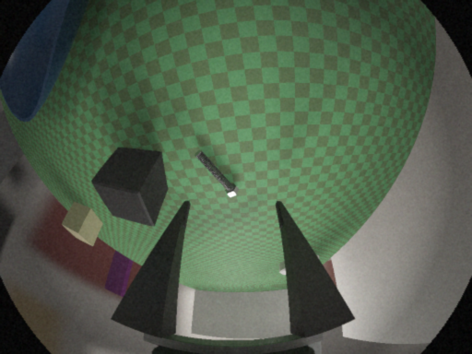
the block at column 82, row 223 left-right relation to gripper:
left
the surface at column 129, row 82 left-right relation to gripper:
left
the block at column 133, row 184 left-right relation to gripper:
left
